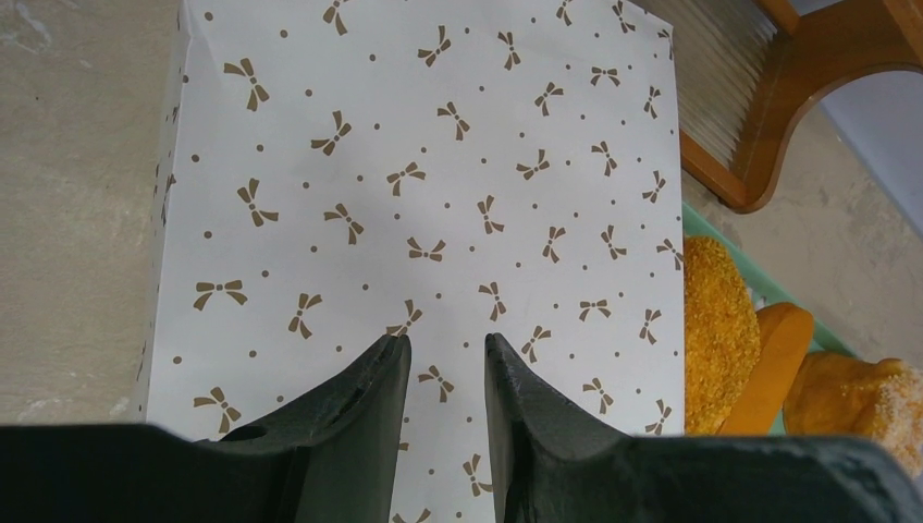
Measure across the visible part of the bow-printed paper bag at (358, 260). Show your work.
True size ≈ 23.9 cm
Edges: (154, 260), (681, 260)
Apparent size = 681 - 154 = 527 px
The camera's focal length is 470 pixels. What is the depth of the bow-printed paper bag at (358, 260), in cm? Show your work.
Distance = focal length × true size / apparent size = 470 × 23.9 / 527 = 21.3 cm
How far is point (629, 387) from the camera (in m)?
0.23
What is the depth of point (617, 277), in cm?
23.9
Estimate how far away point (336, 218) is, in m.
0.19
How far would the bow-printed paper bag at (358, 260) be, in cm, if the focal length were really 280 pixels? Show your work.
Distance = focal length × true size / apparent size = 280 × 23.9 / 527 = 12.7 cm
